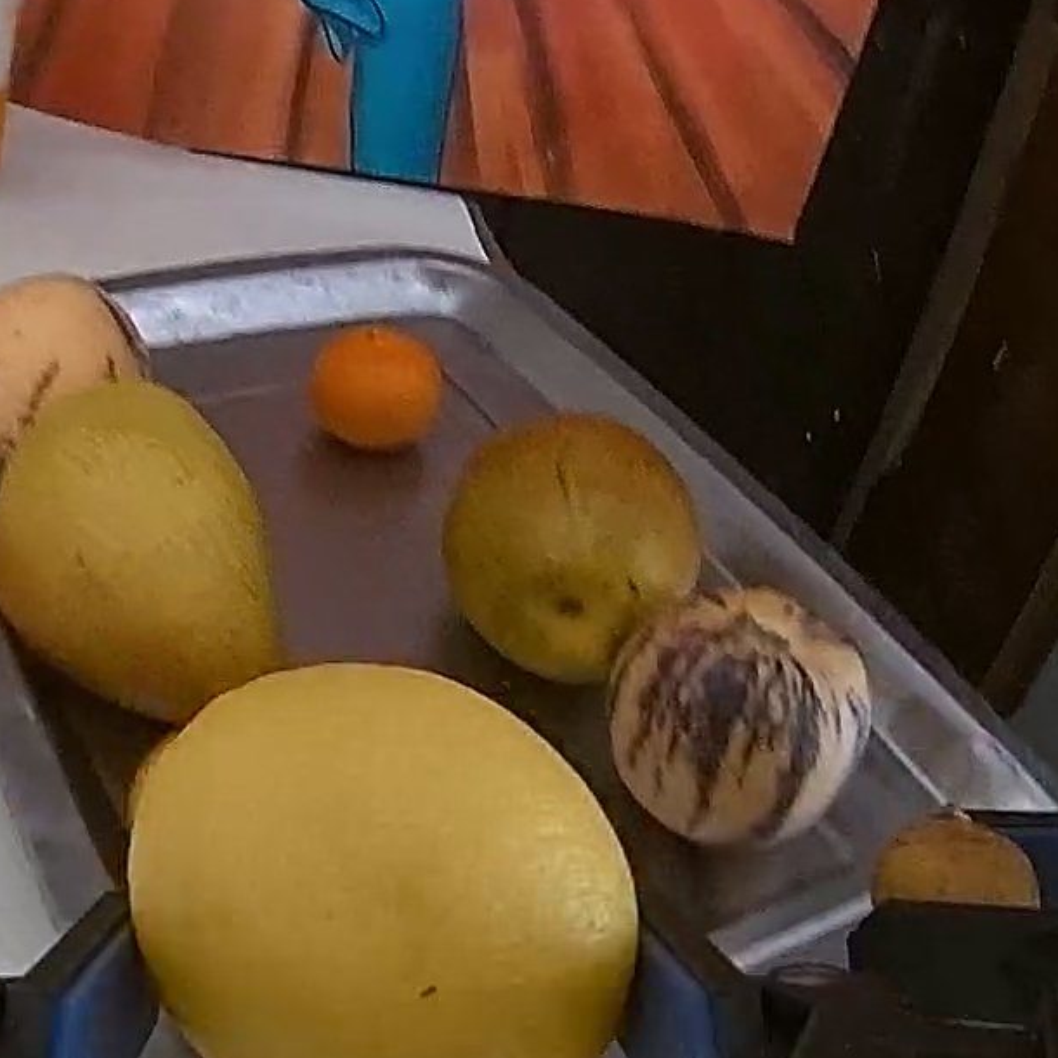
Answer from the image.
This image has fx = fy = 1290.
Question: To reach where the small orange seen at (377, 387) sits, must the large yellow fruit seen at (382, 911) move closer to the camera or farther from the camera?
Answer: Farther

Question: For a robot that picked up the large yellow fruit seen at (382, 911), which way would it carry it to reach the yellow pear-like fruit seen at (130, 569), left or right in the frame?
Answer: Left

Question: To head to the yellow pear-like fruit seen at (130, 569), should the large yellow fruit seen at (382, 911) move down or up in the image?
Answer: Up

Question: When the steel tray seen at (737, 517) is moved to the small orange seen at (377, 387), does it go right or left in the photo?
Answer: Left

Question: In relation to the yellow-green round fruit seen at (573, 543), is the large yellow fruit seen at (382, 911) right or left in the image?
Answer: Left

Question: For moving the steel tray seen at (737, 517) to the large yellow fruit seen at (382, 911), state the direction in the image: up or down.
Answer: Down

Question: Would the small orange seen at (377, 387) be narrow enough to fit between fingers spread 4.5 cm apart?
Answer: Yes

